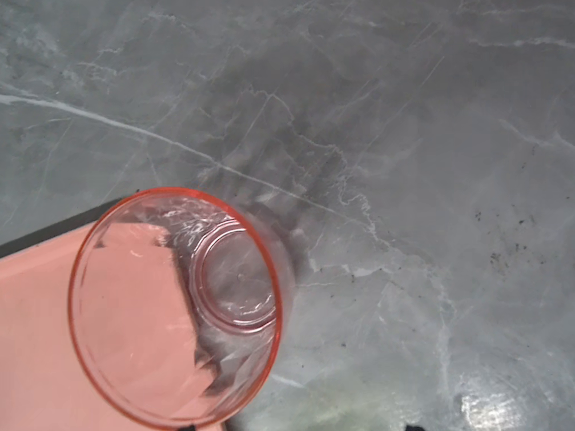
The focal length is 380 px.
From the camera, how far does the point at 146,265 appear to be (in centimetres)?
23.8

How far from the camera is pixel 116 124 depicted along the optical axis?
248 mm

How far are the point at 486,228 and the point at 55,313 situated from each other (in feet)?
0.88

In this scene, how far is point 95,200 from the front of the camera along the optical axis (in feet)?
0.82

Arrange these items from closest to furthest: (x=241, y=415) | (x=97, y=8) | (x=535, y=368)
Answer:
(x=535, y=368), (x=241, y=415), (x=97, y=8)

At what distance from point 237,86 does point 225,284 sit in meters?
0.11

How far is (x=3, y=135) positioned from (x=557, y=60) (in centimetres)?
34.0

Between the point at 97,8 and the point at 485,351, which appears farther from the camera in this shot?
the point at 97,8

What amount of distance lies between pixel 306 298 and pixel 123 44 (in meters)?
0.19

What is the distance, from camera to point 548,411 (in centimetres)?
19.8

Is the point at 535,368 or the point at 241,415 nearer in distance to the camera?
the point at 535,368

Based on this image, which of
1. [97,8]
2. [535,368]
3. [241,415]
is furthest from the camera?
[97,8]

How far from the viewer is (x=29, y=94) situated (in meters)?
0.26

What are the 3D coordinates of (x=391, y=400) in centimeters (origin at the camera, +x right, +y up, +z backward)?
(5.9, -9.7, -21.2)

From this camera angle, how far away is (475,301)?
0.678ft

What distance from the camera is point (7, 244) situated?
26.0cm

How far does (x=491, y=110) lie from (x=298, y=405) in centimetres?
18.8

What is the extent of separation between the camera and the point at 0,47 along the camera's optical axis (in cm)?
26.5

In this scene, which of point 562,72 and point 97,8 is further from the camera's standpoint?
point 97,8

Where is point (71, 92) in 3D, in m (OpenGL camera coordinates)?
(-0.141, 0.075, -0.254)

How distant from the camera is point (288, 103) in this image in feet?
0.75

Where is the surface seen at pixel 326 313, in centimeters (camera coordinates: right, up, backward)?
(2.3, -5.3, -22.0)

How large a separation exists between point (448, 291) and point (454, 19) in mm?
139
